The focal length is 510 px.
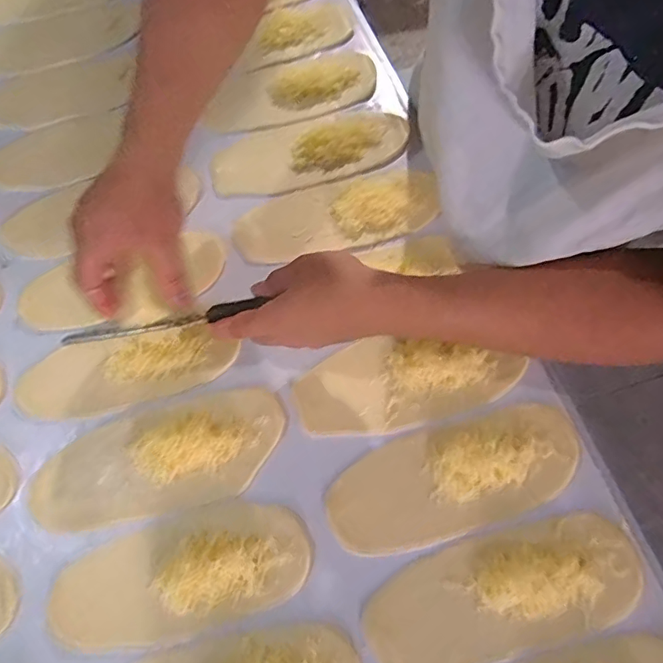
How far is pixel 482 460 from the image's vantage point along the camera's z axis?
44.3 cm

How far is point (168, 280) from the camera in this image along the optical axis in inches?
16.78

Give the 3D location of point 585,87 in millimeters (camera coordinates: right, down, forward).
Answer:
(134, -129, 270)

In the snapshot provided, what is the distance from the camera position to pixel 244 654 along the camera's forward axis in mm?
407

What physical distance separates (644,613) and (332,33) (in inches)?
27.74

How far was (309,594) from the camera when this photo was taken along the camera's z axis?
1.415 ft

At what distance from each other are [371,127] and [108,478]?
466 mm

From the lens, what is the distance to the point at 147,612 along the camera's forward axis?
41.8 cm

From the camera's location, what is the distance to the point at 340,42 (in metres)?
0.653

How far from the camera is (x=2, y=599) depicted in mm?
435

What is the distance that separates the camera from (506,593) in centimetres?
40.4

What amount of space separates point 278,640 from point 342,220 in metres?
0.394

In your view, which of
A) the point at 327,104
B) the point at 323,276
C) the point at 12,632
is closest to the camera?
the point at 323,276

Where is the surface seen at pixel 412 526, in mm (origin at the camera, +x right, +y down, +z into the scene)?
(69, 165, 433)

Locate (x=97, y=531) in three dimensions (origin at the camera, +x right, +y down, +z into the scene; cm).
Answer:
(-20.5, 17.6, 45.0)

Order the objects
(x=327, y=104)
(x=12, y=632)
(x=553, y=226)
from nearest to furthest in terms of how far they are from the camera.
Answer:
(x=553, y=226), (x=12, y=632), (x=327, y=104)

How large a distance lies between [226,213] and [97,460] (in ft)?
0.933

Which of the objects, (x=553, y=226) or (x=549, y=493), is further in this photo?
(x=549, y=493)

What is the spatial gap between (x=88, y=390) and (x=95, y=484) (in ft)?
0.291

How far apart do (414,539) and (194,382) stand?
9.76 inches

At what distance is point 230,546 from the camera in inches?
16.87

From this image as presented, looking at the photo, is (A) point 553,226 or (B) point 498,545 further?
(B) point 498,545
